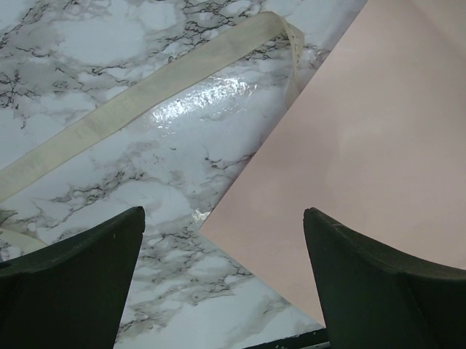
Horizontally, the marble at x=108, y=35 is offset from the gripper to the left.
The straight-line distance between the gripper tips and the cream ribbon at x=145, y=94 is 161 millimetres.
The remaining forward travel before the fingers are even with the marble at x=108, y=35 is 172 millimetres.
